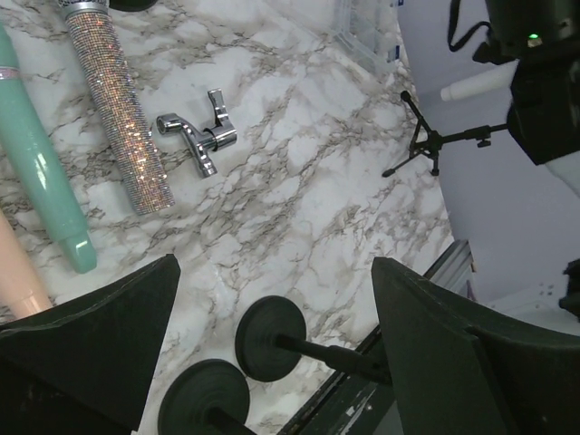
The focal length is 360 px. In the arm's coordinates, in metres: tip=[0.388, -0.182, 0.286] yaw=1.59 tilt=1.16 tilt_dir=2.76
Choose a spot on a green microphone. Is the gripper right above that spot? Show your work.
Green microphone: at (24, 140)
Spot straight below the gripper: (107, 268)
Gap right in the picture ≈ -0.076 m
Gap up in the picture ≈ 0.101 m
Picture right, in the arm's axes = (cos(yaw), sin(yaw)) = (cos(1.59), sin(1.59)) = (-0.019, 1.000)
Picture up, in the arm's axes = (-sin(yaw), cos(yaw)) = (-1.000, -0.019)
Move = gap right × picture right + gap up × picture up = -0.076 × (-0.019, 1.000) + 0.101 × (-1.000, -0.019) = (-0.100, -0.078) m
New position = tip + move = (0.388, -0.182) + (-0.100, -0.078) = (0.288, -0.260) m
Distance to move = √((-0.100)² + (-0.078)²) = 0.127 m
Lined up (within 0.02 m)? 0.127 ≥ 0.02, so no
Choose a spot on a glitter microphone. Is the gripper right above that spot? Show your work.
Glitter microphone: at (95, 41)
Spot straight below the gripper: (107, 268)
Gap right in the picture ≈ -0.034 m
Gap up in the picture ≈ 0.201 m
Picture right, in the arm's axes = (cos(yaw), sin(yaw)) = (cos(1.59), sin(1.59)) = (-0.019, 1.000)
Picture up, in the arm's axes = (-sin(yaw), cos(yaw)) = (-1.000, -0.019)
Move = gap right × picture right + gap up × picture up = -0.034 × (-0.019, 1.000) + 0.201 × (-1.000, -0.019) = (-0.200, -0.038) m
New position = tip + move = (0.388, -0.182) + (-0.200, -0.038) = (0.188, -0.220) m
Distance to move = √((-0.200)² + (-0.038)²) = 0.204 m
Lined up (within 0.02 m)? 0.204 ≥ 0.02, so no
